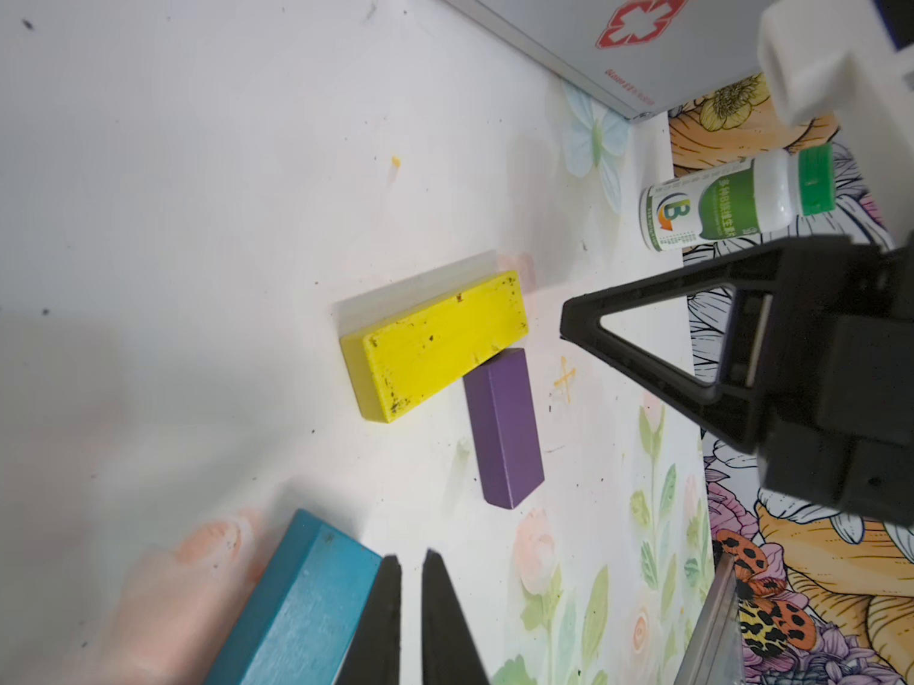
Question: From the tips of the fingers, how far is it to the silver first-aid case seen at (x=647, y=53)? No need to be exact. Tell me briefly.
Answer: Looks like 279 mm.

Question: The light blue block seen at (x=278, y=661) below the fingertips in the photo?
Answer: Yes.

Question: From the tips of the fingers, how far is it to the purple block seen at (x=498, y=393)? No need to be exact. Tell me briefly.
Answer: Looks like 89 mm.

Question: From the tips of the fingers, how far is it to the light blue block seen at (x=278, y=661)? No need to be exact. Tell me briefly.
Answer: Looks like 45 mm.

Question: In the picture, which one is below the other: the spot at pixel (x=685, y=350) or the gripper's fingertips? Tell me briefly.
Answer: In the picture, the gripper's fingertips are below the spot at pixel (x=685, y=350).

